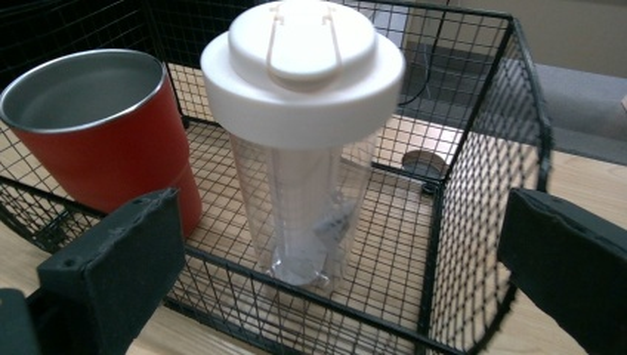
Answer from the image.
Determine whether the spot at column 556, row 336 or the spot at column 77, row 178 is closer to the camera.
spot at column 77, row 178
Which is closer: the spot at column 315, row 153, the spot at column 558, row 111?
spot at column 315, row 153
When you look at this photo, can you tell me which of the two, the spot at column 28, row 114 or the spot at column 436, row 170, is positioned farther away from the camera that took it?
spot at column 436, row 170
How long would a straight line from the spot at column 436, row 170 to the spot at column 404, row 188 be? I need it in mm. No need to be exact.
50
